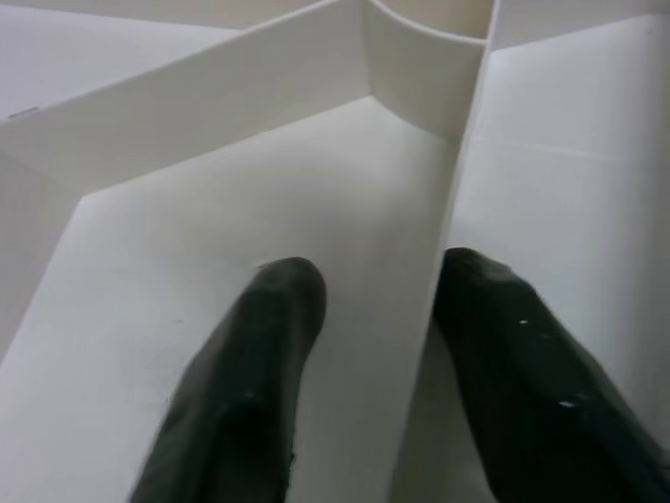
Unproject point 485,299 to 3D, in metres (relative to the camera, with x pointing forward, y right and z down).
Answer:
(0.071, 0.024, 0.008)

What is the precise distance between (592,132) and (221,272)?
0.110 m

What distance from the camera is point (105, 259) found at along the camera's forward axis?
0.440ft

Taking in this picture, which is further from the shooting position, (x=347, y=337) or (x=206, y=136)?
(x=206, y=136)

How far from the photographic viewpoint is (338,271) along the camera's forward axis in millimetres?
114

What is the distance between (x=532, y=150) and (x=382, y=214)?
0.043 m

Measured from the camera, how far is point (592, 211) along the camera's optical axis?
0.103 metres

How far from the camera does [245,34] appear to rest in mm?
113

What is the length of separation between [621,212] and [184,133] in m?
0.125

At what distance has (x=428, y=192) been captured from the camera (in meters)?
0.119

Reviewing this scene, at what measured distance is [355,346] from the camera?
10.1 cm

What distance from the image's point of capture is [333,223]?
0.121 metres

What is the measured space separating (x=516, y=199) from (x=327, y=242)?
0.052 metres

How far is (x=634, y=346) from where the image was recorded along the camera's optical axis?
0.307ft

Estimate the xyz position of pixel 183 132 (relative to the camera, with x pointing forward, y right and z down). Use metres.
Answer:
(0.134, -0.050, -0.038)

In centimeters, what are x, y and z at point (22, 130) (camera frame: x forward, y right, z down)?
(12.9, -9.8, -3.7)

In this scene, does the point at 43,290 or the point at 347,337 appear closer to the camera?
the point at 347,337

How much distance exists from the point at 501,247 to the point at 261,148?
8.0 cm

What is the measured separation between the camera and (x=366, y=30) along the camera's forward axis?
0.370 feet

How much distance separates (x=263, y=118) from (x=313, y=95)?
18 mm
